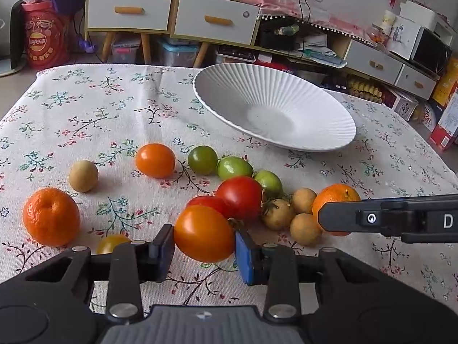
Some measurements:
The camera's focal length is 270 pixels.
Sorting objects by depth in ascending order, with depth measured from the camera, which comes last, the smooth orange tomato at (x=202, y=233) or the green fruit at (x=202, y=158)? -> the green fruit
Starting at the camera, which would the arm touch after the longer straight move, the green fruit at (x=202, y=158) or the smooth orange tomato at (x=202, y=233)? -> the green fruit
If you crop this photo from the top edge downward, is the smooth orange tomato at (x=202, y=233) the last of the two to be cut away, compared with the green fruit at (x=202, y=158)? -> yes
